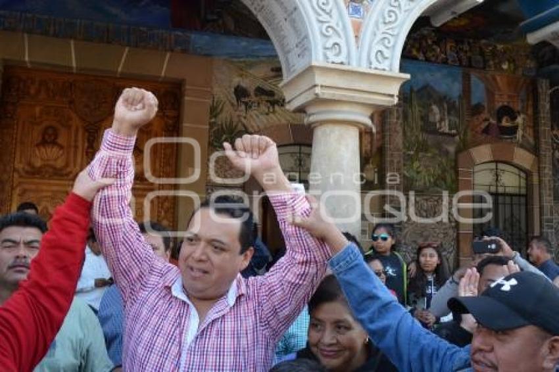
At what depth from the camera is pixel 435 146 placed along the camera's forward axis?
370 inches

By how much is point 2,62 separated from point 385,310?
696 cm

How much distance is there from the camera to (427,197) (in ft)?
30.3

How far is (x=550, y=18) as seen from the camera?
22.5ft

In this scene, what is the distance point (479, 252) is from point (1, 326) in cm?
288

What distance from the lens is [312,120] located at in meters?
5.53

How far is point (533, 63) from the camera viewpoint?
392 inches

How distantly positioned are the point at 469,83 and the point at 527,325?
882 centimetres

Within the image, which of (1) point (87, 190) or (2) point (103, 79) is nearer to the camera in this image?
(1) point (87, 190)

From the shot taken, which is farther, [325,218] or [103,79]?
[103,79]

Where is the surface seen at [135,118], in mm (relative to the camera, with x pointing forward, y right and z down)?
(1750, -430, -201)

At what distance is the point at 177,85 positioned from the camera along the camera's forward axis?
839 cm

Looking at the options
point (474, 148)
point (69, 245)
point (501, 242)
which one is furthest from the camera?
point (474, 148)

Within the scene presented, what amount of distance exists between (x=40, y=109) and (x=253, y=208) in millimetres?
3163

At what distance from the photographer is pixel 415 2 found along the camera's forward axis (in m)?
5.90

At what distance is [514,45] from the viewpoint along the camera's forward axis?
989cm

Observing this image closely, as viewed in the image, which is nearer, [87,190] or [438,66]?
[87,190]

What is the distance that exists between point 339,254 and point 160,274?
22.0 inches

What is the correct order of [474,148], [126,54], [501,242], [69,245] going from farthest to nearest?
[474,148], [126,54], [501,242], [69,245]

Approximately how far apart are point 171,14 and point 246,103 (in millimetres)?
1610

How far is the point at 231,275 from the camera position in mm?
1756

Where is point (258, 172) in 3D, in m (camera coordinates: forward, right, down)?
(1.76, -0.06, -0.04)

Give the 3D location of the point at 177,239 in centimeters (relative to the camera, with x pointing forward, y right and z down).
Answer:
(620, -107, 57)
